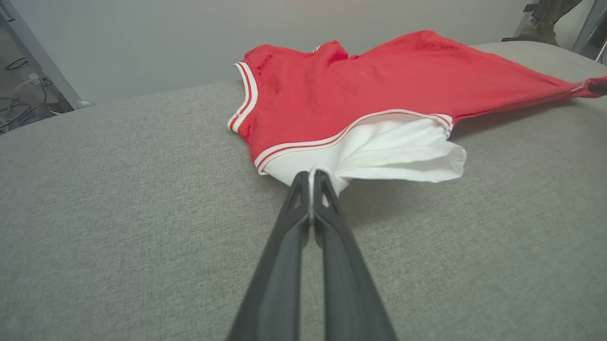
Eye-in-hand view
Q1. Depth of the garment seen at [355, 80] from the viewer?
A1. about 27.6 cm

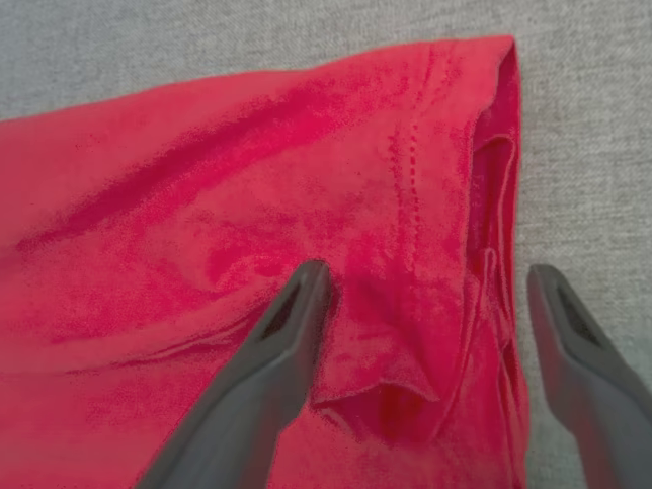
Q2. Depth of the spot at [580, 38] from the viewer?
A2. about 11.1 cm

